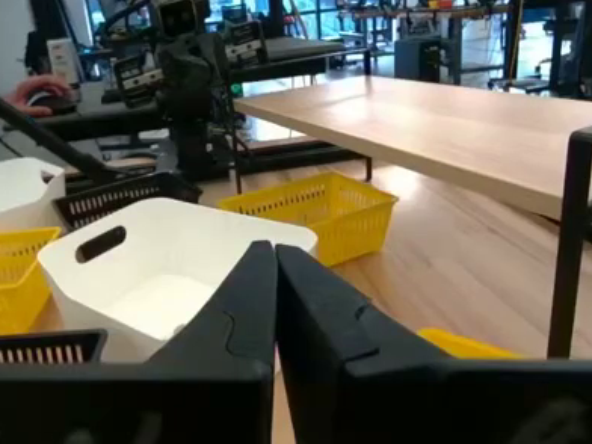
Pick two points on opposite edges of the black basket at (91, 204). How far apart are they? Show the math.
Physical span ≈ 16.6 cm
Edge pixels: (59, 214), (190, 185)
Apparent span = sqrt((190 - 59)^2 + (214 - 185)^2) = 134 px
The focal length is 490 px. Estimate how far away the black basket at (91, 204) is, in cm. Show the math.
Depth = focal length * physical span / apparent span = 490 * 16.6 / 134 = 60.7 cm
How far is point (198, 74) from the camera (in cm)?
53.4
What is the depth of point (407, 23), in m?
3.503
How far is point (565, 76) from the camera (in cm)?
330.3
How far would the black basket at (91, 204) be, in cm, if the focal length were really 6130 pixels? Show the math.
Depth = focal length * physical span / apparent span = 6130 * 16.6 / 134 = 759.4 cm
